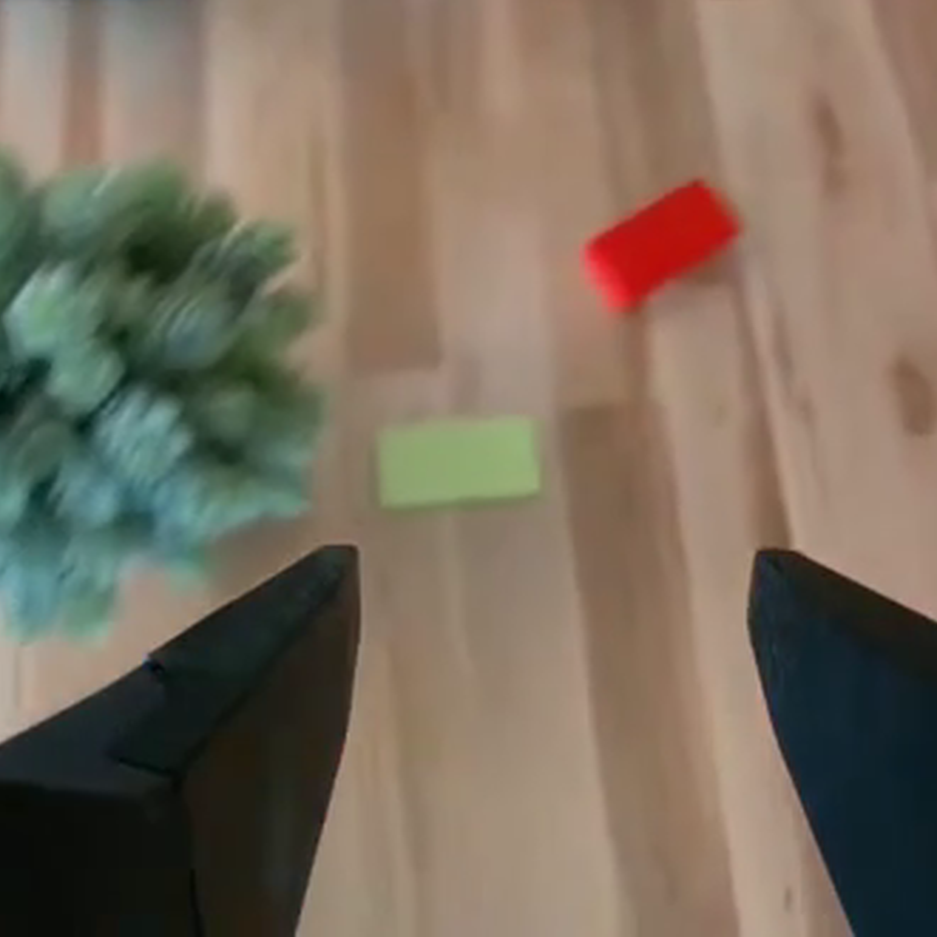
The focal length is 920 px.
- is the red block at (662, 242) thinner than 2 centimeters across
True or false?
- False
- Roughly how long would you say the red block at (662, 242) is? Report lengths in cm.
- Roughly 6.5 centimeters.
